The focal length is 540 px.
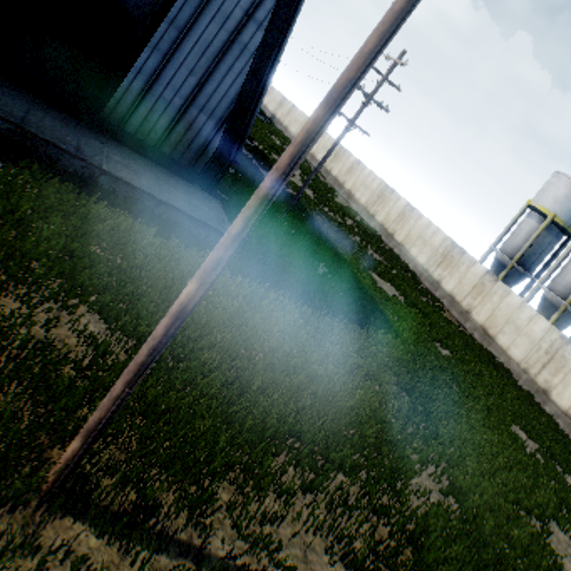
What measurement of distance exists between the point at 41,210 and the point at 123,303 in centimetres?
296

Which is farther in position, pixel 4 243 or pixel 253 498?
pixel 4 243

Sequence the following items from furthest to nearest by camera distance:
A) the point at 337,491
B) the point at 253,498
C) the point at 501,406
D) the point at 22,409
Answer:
the point at 501,406 > the point at 337,491 > the point at 253,498 > the point at 22,409

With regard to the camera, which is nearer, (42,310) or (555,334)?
(42,310)

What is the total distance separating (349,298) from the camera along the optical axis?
20.6 m

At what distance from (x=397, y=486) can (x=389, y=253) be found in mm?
26626

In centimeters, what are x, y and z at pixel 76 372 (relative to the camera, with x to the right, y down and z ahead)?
(-294, 119, 836)

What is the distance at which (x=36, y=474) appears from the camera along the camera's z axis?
6.84 meters

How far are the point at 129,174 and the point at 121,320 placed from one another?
6838mm

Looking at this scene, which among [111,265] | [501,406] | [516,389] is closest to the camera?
[111,265]

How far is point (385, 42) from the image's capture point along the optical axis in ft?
16.4

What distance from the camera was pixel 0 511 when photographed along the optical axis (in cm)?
648

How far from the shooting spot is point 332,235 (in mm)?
29014

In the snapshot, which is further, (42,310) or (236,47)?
(236,47)

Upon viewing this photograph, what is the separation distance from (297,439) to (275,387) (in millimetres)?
1341

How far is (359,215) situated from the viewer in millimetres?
45318

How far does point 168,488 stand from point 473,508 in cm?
749

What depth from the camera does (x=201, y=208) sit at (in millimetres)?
17322

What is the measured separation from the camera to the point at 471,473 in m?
14.5

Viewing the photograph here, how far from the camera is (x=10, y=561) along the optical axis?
6.13m

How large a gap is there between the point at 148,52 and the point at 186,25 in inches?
57.4

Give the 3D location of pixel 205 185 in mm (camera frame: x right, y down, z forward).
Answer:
(-2772, -3677, 19386)

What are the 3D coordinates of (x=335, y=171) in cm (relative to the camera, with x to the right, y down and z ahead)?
(524, -1160, 5277)
